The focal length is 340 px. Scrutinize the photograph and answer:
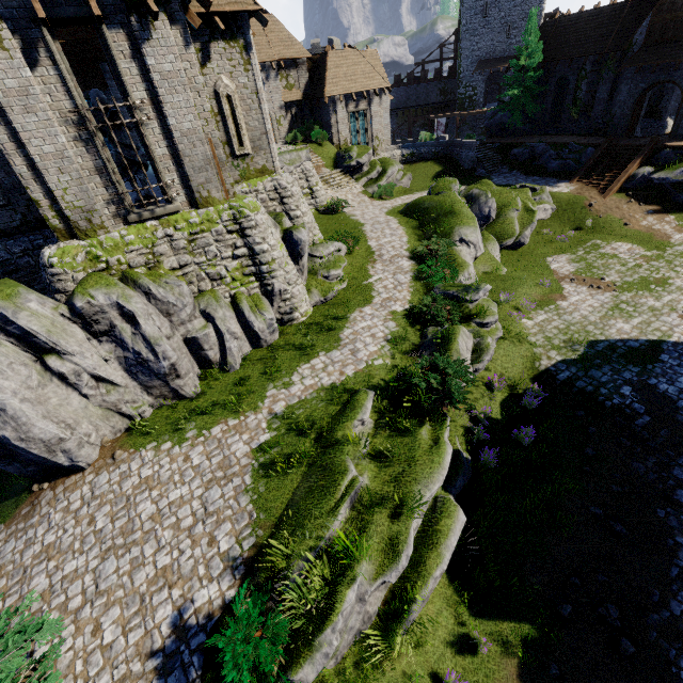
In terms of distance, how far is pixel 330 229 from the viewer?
22.0 meters

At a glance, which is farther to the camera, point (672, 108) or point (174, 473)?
point (672, 108)

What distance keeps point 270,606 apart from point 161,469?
521cm

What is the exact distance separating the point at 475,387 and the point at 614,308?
941cm

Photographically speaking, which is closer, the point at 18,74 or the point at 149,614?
the point at 149,614

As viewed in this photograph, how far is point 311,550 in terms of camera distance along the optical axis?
23.9 feet

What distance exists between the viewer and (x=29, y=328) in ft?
31.9

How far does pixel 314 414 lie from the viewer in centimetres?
1071

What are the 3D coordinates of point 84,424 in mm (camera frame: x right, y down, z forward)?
(-7979, 2571, 10617)

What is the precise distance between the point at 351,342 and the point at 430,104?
55.2 m

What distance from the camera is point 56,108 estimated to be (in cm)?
954

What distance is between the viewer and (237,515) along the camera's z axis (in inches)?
335

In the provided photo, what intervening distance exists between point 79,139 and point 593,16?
4228 cm

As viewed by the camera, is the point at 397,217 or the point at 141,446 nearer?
the point at 141,446

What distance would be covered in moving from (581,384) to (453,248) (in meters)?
8.55

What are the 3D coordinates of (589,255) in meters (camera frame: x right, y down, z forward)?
(15.34, -5.31, 21.11)

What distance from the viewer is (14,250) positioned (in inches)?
482

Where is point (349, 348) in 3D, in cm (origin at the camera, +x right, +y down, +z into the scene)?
(31, 27, 1315)

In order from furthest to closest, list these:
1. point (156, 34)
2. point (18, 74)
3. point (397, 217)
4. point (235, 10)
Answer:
point (397, 217) > point (235, 10) > point (156, 34) > point (18, 74)

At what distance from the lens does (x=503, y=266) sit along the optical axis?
2039cm

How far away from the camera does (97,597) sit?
7.95 m

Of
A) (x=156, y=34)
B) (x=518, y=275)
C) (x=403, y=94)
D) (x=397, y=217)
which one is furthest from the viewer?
(x=403, y=94)

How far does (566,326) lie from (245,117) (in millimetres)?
17045
